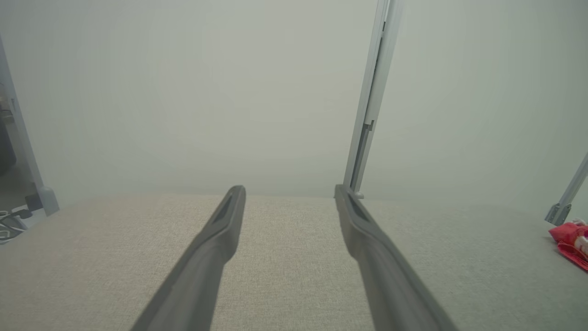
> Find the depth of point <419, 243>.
Point <419, 243> is at a depth of 13.6 inches.
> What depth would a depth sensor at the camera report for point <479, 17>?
Seen from the camera, point <479, 17> lies at a depth of 24.3 inches.
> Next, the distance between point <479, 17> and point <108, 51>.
distance from point <479, 17> to point <108, 51> is roughly 40.1 inches
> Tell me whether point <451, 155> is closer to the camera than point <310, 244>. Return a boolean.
False
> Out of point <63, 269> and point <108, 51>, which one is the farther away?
Between point <63, 269> and point <108, 51>, the object deeper in the scene is point <108, 51>.
